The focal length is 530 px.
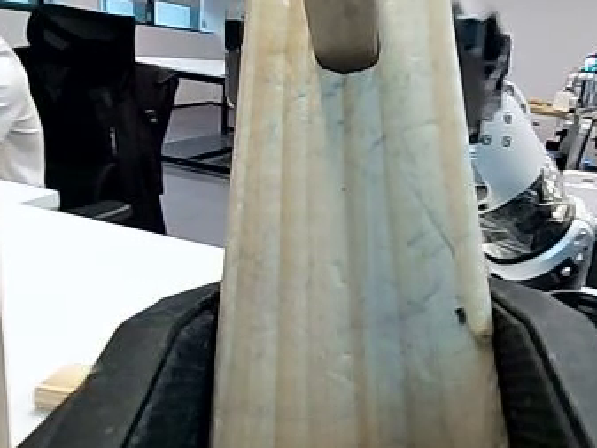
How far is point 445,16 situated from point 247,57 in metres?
0.038

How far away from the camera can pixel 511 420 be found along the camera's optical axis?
0.066 m

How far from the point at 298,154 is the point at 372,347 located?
3.5cm

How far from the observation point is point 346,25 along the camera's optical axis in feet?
0.287

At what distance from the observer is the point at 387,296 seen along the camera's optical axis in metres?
0.077

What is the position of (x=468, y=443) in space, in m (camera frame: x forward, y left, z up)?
(0.067, -0.022, -0.029)

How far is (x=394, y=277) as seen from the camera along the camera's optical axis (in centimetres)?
7.8

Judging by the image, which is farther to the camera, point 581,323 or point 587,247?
point 587,247

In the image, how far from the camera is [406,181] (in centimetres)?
8.4

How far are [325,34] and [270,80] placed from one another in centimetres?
1.4

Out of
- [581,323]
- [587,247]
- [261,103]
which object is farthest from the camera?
[587,247]

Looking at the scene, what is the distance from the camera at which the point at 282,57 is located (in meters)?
0.099

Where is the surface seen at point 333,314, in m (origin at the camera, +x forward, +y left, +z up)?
(0.077, -0.005, -0.013)

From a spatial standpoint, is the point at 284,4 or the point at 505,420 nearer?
the point at 505,420

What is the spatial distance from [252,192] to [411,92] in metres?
0.032

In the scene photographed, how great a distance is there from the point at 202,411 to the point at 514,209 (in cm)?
31.1

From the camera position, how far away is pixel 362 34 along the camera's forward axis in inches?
3.53

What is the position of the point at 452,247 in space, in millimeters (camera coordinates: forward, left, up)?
(78, -23, -3)

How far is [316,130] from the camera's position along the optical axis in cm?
9.1

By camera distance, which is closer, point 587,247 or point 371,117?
point 371,117

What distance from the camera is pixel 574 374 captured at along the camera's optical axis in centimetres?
5.8

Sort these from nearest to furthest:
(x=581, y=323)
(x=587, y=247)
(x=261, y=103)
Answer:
(x=581, y=323) < (x=261, y=103) < (x=587, y=247)
